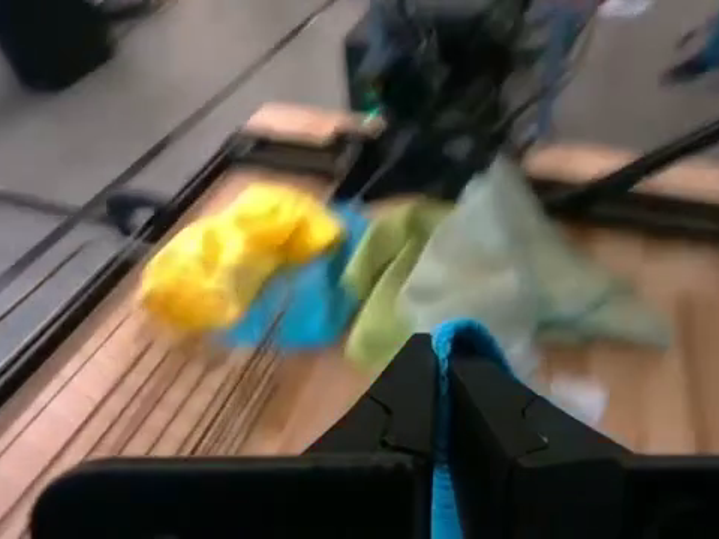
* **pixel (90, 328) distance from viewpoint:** 56.1 cm.
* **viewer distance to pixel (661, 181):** 64.3 cm.
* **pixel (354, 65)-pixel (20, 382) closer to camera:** Pixel (20, 382).
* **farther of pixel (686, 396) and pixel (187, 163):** Pixel (187, 163).
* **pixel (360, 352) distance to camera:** 49.4 cm.
